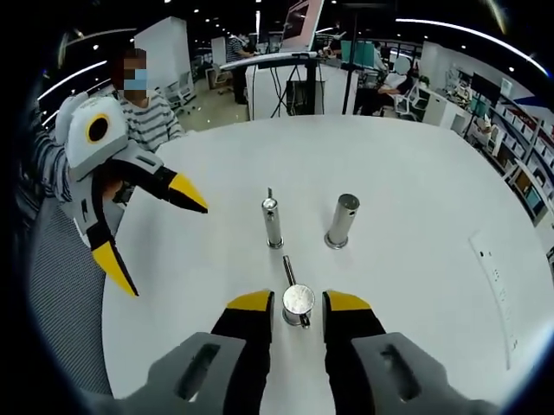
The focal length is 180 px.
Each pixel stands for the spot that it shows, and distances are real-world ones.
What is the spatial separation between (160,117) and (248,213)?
82.6 centimetres

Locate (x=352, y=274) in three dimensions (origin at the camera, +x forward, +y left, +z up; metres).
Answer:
(0.175, -0.067, -0.066)

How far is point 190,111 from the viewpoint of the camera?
2.844 meters

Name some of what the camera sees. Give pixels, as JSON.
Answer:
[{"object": "cotter pin", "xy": [287, 269]}]

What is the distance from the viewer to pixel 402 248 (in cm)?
19.1

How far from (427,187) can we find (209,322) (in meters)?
0.386

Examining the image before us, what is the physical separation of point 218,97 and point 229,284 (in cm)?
439.8

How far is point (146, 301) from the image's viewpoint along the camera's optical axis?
0.476 feet

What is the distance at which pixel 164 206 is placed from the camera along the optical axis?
239mm

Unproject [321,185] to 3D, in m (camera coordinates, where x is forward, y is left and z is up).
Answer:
(0.261, -0.048, 0.037)

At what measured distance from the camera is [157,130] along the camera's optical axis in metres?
0.652

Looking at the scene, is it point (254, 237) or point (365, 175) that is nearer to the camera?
point (254, 237)

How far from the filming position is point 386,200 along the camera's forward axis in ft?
0.795

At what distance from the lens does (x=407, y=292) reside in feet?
0.508

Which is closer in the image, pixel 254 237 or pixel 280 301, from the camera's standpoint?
pixel 280 301

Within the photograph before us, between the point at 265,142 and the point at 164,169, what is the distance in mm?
228

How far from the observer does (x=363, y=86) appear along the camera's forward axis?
1.616 metres

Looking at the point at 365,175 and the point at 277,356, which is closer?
the point at 277,356
